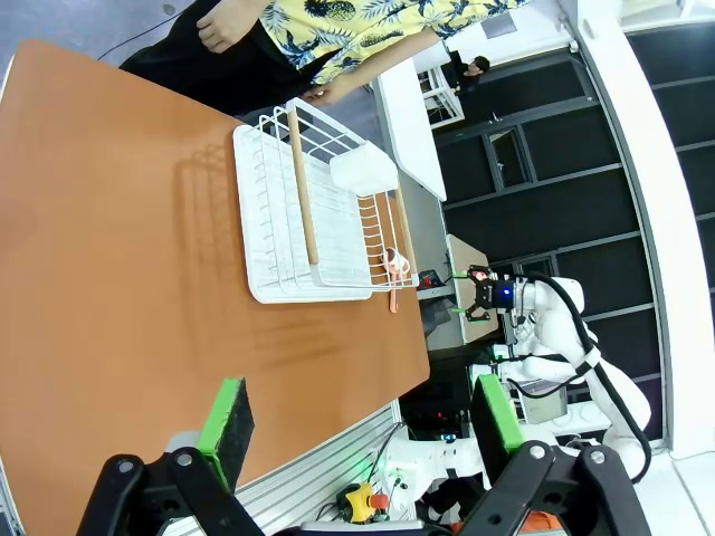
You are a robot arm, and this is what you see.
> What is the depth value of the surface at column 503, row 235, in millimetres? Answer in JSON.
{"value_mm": 3894}
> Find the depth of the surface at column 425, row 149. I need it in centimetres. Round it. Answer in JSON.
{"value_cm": 189}
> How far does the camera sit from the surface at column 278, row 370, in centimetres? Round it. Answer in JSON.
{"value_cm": 64}
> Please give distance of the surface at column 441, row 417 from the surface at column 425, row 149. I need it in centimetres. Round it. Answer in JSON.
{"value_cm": 160}
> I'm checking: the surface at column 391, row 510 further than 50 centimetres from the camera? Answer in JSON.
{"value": true}
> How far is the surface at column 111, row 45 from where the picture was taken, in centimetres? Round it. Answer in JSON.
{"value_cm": 128}
